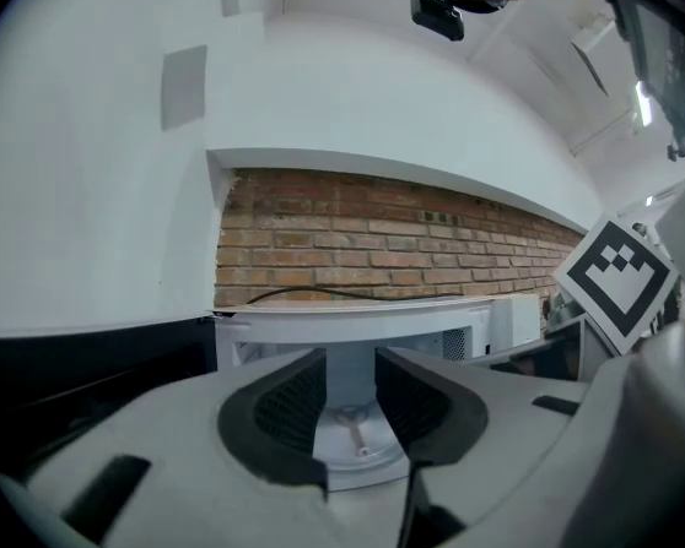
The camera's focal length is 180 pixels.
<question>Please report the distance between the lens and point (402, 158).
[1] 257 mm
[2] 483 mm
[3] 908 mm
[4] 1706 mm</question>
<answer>[2] 483 mm</answer>
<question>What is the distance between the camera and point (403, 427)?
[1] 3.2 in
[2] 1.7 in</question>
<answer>[1] 3.2 in</answer>
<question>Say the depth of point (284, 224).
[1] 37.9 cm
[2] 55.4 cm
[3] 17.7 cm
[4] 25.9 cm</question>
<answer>[2] 55.4 cm</answer>
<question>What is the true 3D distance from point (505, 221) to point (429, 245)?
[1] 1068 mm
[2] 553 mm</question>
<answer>[2] 553 mm</answer>
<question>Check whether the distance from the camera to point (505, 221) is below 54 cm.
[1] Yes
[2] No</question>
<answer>[2] No</answer>
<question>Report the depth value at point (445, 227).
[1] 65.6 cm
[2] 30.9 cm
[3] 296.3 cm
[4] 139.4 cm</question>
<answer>[1] 65.6 cm</answer>
